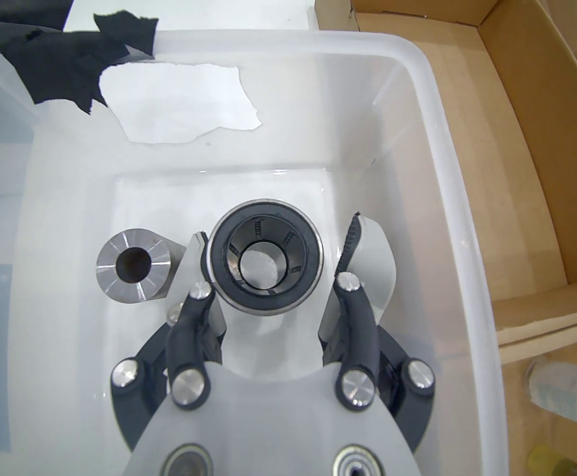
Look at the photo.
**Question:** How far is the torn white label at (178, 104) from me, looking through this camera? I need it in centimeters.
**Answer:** 11.2 centimetres

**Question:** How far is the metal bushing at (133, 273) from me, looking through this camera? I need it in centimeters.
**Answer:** 11.7 centimetres

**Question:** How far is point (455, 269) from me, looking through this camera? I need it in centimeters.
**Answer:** 8.0 centimetres

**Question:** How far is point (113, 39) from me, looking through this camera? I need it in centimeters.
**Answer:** 7.8 centimetres

